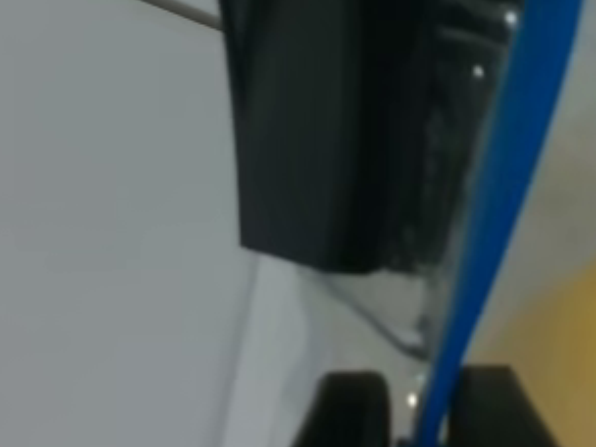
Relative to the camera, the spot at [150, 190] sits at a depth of 54.0 cm.
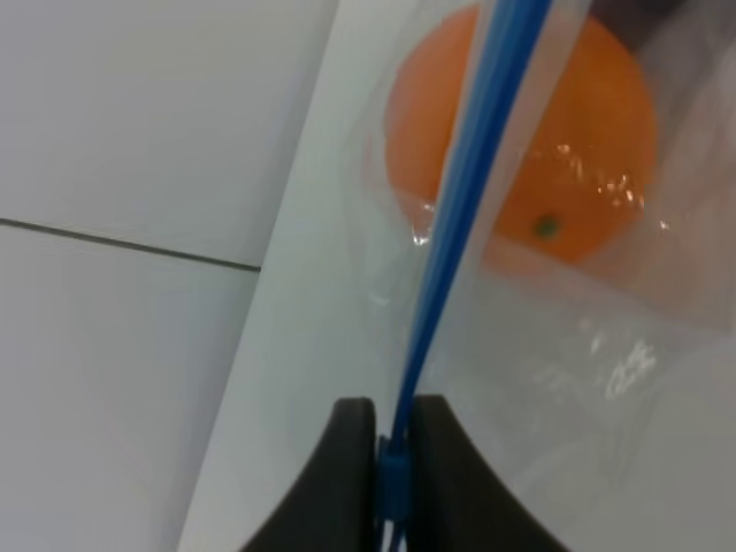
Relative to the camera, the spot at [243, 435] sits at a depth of 44.7 cm.
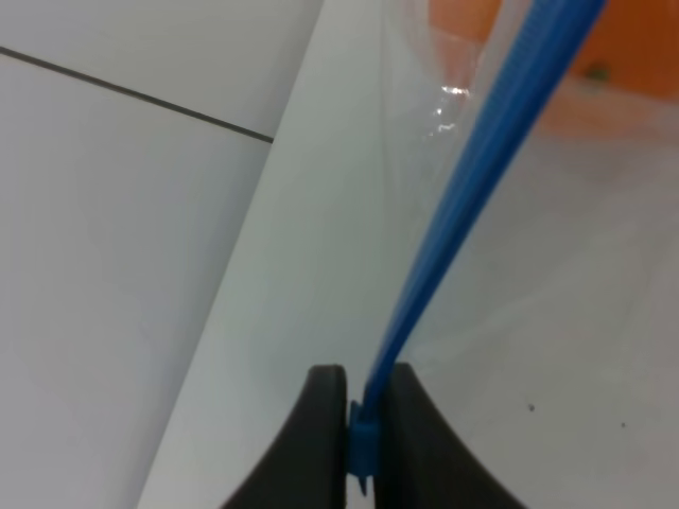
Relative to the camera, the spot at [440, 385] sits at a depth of 26.3 cm.
